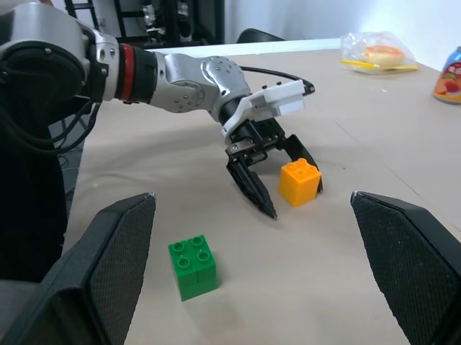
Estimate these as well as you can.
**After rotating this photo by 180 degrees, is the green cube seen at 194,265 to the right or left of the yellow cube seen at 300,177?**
right

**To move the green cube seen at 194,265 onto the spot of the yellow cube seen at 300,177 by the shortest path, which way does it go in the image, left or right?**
right

